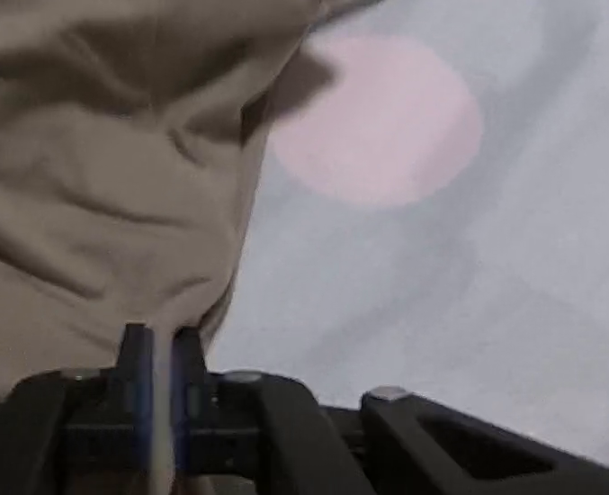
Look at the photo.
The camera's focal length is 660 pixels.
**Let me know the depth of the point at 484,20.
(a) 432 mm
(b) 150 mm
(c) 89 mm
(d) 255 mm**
d

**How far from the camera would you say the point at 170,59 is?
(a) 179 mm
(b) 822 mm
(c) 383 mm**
a

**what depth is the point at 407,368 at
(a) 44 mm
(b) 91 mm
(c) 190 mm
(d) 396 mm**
c

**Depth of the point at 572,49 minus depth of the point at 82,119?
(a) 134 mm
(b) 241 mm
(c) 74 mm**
c

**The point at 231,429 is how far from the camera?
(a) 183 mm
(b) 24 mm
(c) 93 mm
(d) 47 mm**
c

